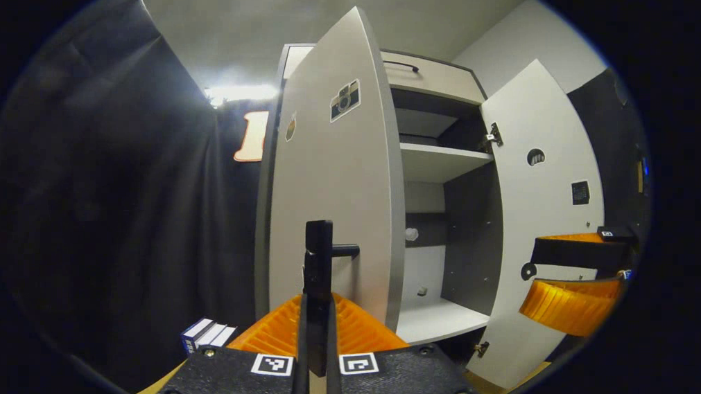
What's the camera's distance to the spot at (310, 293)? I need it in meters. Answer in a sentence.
Along the camera's viewing axis, the spot at (310, 293) is 0.12 m out.
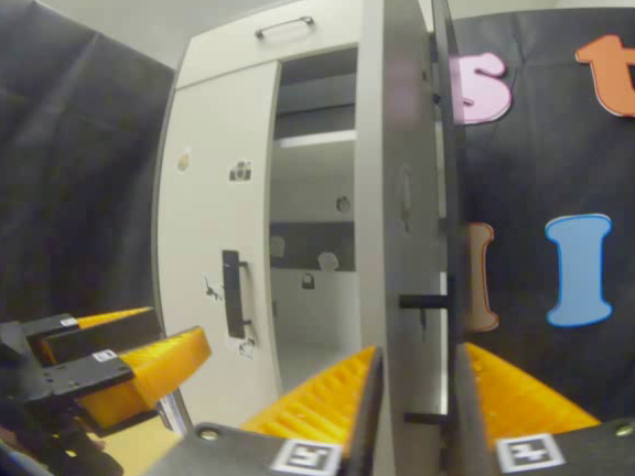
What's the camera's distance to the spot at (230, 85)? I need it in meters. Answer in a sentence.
Along the camera's viewing axis, the spot at (230, 85) is 0.58 m out.
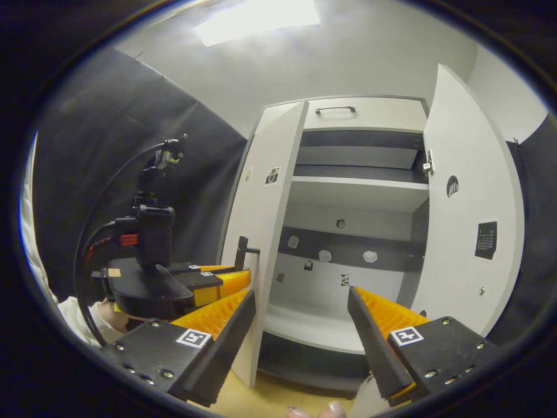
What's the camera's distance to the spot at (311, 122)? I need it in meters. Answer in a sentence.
Along the camera's viewing axis, the spot at (311, 122) is 0.49 m out.
